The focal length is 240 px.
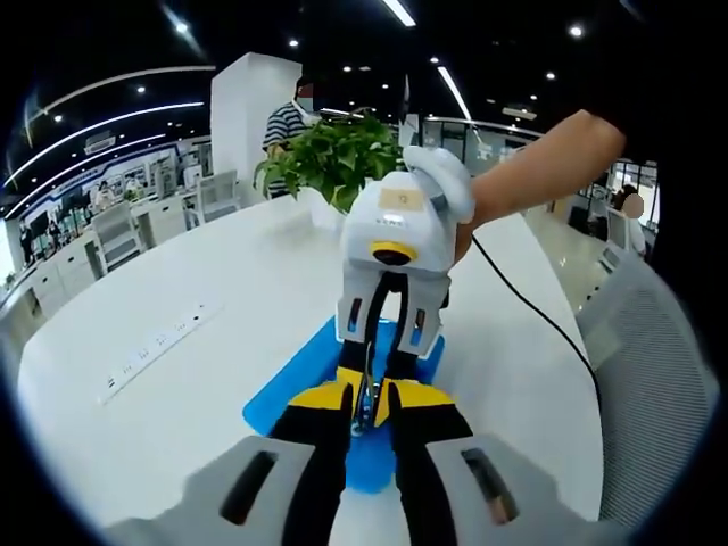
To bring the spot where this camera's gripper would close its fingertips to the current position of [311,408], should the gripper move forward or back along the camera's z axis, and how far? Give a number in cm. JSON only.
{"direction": "back", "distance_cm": 3.3}

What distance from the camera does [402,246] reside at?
0.128 meters

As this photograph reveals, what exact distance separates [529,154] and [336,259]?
40.8 centimetres

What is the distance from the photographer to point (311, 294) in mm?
391

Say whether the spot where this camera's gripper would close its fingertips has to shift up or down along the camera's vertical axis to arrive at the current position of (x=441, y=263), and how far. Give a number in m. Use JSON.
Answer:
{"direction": "up", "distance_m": 0.065}

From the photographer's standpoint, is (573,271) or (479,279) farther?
(573,271)

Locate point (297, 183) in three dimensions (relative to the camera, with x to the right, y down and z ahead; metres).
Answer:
(-0.189, -0.238, 0.580)

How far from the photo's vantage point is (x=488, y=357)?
0.265 metres

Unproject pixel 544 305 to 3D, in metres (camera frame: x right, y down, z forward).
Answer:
(0.318, 0.056, 0.352)

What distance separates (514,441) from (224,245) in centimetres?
74.8

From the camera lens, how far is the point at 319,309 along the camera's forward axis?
1.163 ft

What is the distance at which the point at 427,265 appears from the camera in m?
0.147

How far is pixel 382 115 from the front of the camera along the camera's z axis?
4738 mm

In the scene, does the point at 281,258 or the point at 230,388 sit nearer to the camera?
the point at 230,388

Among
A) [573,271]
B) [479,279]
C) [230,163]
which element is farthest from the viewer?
[230,163]

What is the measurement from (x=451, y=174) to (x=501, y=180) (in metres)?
0.118

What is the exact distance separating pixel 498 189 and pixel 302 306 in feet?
1.018

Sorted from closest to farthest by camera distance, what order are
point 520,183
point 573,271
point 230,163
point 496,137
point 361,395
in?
point 361,395 → point 520,183 → point 573,271 → point 230,163 → point 496,137

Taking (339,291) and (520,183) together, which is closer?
(520,183)

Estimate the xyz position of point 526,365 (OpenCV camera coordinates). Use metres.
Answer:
(0.201, 0.117, 0.245)

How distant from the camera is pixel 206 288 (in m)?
0.396

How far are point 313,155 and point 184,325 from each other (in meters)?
0.465

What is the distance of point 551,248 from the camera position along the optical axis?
279.4 cm

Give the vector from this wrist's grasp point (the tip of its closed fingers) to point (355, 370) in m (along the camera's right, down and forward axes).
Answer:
(-0.014, 0.014, 0.057)

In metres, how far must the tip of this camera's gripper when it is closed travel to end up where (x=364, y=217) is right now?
0.090

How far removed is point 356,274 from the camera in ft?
0.617

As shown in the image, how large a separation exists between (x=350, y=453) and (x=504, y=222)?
921 millimetres
